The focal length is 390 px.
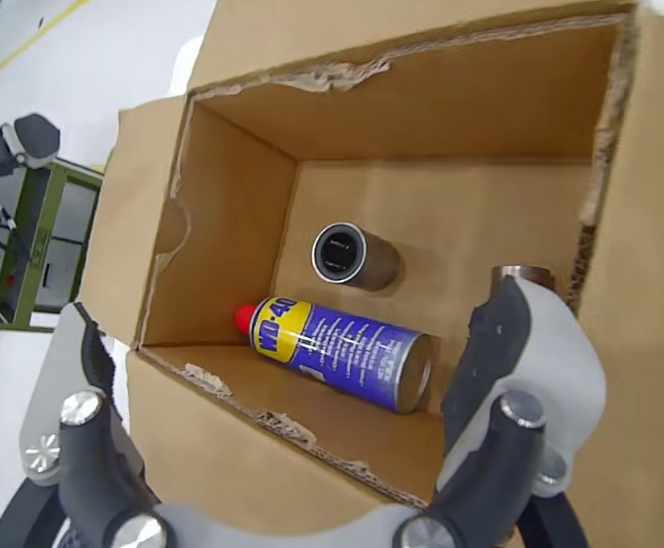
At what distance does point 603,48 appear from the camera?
0.17m

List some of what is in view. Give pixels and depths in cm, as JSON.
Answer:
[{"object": "spray can", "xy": [339, 352], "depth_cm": 30.9}, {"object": "cylinder", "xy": [355, 257], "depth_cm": 31.8}]

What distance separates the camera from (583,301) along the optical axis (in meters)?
0.15

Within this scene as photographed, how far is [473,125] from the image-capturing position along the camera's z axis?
27.7cm

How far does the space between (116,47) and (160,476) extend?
2.69 metres

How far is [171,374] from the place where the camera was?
0.939 ft

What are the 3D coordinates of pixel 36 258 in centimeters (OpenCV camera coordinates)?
(-108.8, -5.6, 130.3)

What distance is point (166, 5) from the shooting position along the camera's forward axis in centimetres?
191.8

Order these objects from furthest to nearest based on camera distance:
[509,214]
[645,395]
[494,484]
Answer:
[509,214] > [645,395] > [494,484]

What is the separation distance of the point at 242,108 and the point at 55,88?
3.29 meters

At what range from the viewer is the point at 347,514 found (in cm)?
19.2

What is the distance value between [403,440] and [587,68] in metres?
0.23

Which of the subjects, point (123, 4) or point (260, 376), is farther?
point (123, 4)

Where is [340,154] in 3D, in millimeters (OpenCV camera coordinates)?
(5, -119, 387)

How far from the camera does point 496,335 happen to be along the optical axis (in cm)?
9.0

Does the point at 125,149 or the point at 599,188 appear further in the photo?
the point at 125,149

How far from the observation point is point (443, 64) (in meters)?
0.21

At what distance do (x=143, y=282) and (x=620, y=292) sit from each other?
32.4 cm
